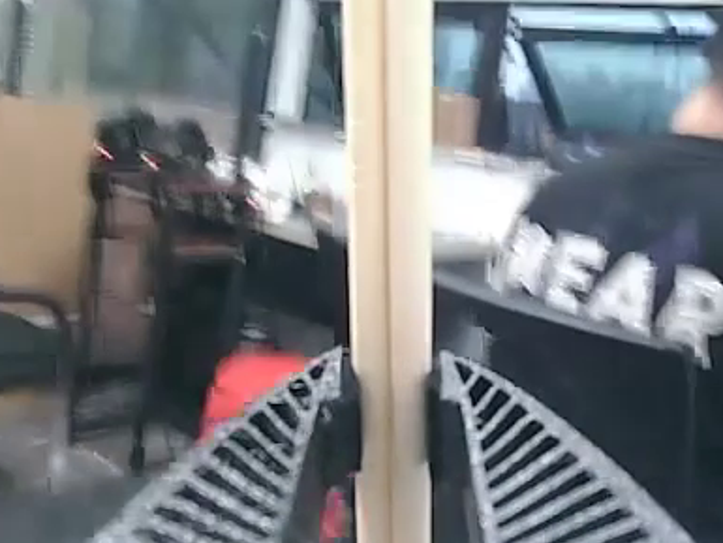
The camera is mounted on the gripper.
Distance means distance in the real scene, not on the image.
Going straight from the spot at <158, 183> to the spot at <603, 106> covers 1.38 meters.
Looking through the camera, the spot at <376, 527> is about 0.14 meters away.
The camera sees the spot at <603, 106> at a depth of 2.64 meters.
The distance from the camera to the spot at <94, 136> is 2.50 meters.
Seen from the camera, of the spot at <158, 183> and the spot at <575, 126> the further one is the spot at <575, 126>.
